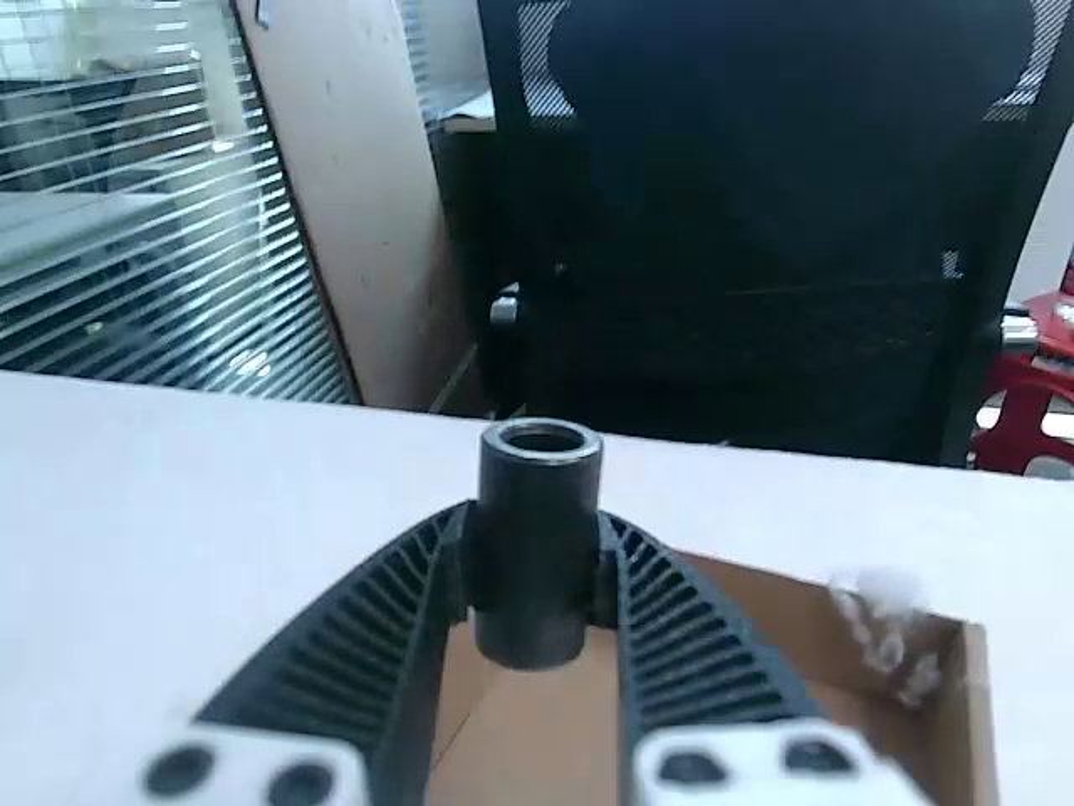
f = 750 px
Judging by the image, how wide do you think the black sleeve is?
0.8 inches

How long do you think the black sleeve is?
1.6 inches

